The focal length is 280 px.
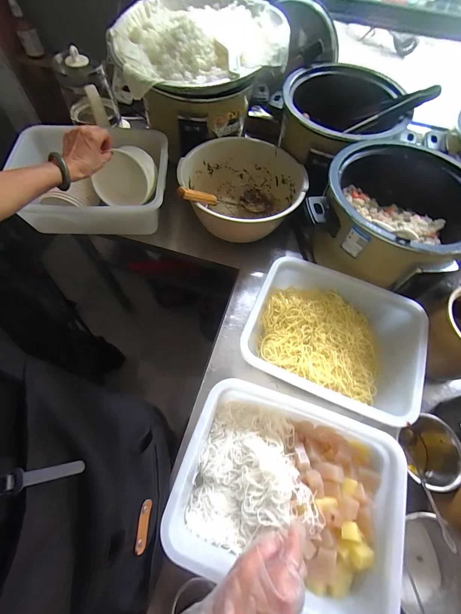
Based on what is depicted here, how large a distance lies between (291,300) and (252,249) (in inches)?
9.18

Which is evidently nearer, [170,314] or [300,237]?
[300,237]

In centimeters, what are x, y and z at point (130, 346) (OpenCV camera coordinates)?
(-64.4, 25.7, 179.1)

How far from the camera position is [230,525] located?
1.485 feet

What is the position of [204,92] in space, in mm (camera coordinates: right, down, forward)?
(-57, -476, 618)

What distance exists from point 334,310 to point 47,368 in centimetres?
55.2

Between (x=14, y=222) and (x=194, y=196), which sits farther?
(x=14, y=222)

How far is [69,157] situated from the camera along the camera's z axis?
1.757 feet

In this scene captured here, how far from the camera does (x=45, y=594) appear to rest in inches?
6.94

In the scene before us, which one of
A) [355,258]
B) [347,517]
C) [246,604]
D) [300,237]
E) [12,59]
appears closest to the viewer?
[246,604]

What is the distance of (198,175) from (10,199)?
1.595ft

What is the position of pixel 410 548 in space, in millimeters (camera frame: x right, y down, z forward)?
(315, 422, 488)

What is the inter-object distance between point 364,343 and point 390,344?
0.193 feet

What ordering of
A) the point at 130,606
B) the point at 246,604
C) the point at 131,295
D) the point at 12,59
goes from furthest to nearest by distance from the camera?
the point at 131,295 > the point at 12,59 > the point at 130,606 > the point at 246,604

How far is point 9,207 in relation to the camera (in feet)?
1.39

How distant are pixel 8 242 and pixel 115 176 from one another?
46.1 centimetres

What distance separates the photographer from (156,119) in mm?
804

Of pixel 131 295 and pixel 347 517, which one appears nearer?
pixel 347 517

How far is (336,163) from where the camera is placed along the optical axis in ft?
2.00

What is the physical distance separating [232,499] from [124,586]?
0.19 m

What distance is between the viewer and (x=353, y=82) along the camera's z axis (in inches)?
30.55

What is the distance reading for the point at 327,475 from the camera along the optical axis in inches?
18.36

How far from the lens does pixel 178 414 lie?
1920 mm
